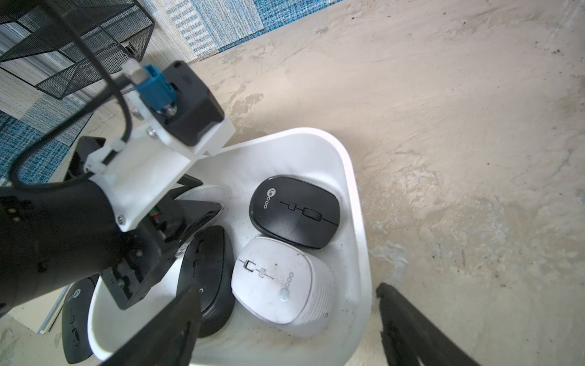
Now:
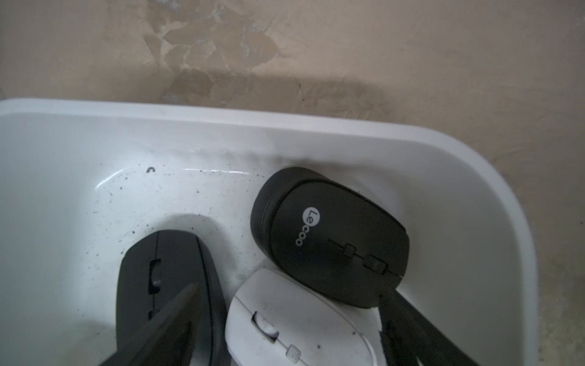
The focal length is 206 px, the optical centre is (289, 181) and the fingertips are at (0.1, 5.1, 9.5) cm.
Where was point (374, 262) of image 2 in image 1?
[310, 212]
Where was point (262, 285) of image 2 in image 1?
[251, 245]
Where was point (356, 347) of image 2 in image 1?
[298, 261]
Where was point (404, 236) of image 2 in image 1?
[334, 199]
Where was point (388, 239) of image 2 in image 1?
[319, 200]
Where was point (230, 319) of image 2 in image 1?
[234, 271]
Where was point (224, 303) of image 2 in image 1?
[233, 265]
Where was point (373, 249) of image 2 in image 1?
[308, 205]
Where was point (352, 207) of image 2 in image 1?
[294, 184]
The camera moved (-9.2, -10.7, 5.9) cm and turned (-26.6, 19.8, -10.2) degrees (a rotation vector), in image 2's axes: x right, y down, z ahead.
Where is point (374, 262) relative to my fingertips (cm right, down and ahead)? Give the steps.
Match in image 1: (310, 212)
Lens distortion: small
Without the rotation = (310, 212) rotated by (26.6, -19.8, 10.2) degrees = (239, 110)
Shift in y = 110 - 262 = -152 px
Pixels from centre = 110 - 181 = -71 px
Depth = (focal length · move down - pixels from centre · move ahead) / shift = (206 · (-10.7) - (-71) · 5.9) / (-152) = (-2204.2 - (-418.9)) / (-152) = -1785.3 / (-152) = 11.7 cm
Right of the camera ≈ 4.9 cm
Down from the camera ≈ 4.3 cm
From the fingertips = (right, down, depth) - fingertips = (4.9, 4.3, 11.7) - (0.1, 5.1, 9.5) = (4.8, -0.8, 2.2) cm
If I closed now, would that point be between the fingertips? no
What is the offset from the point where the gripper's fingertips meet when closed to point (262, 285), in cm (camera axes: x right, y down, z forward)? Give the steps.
Match in image 1: (251, 245)
Lens distortion: small
Without the rotation = (251, 245) rotated by (26.6, -19.8, 10.2) degrees = (167, 133)
Shift in y = 133 - 285 = -152 px
Pixels from centre = 133 - 181 = -48 px
Depth = (focal length · move down - pixels from centre · move ahead) / shift = (206 · (-10.7) - (-48) · 5.9) / (-152) = (-2204.2 - (-283.2)) / (-152) = -1921 / (-152) = 12.6 cm
Right of the camera ≈ -1.6 cm
Down from the camera ≈ 6.0 cm
From the fingertips = (right, down, depth) - fingertips = (-1.6, 6.0, 12.6) - (0.1, 5.1, 9.5) = (-1.7, 0.9, 3.1) cm
If I closed now, would that point be between the fingertips? no
